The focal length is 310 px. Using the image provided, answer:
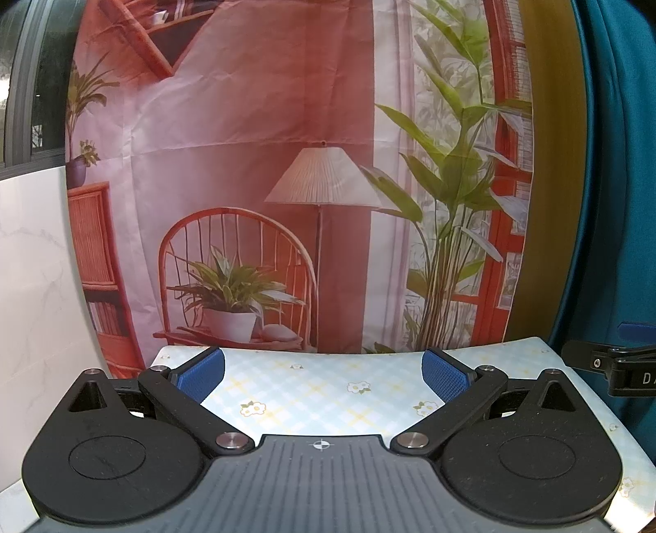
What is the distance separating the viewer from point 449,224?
633 millimetres

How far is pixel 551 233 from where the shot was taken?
2.129 ft

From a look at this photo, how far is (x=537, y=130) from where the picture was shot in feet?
1.79

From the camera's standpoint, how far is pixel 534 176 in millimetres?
576

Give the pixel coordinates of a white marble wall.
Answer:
(37,287)

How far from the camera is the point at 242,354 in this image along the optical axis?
669 mm

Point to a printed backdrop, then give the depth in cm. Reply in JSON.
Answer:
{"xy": [287, 184], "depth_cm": 62.3}

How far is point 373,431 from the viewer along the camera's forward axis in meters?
0.46

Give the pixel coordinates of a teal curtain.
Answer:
(615, 205)

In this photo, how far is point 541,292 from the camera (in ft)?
2.34

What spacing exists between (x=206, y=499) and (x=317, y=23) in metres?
0.74

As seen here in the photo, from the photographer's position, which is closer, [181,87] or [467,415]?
[467,415]

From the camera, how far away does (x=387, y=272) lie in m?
0.68

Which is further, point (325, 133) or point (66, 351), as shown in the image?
point (66, 351)

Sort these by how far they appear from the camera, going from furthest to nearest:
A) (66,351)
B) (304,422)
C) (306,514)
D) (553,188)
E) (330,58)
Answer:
(66,351) > (553,188) > (330,58) > (304,422) > (306,514)

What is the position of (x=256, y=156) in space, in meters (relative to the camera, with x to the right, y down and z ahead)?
(-0.137, -0.255, 0.605)

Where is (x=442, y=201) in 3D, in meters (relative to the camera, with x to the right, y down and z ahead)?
(0.262, -0.164, 0.617)

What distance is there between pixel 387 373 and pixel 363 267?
0.24 meters

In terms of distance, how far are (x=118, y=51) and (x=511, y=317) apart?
1270 millimetres

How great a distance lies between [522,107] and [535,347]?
60.0cm
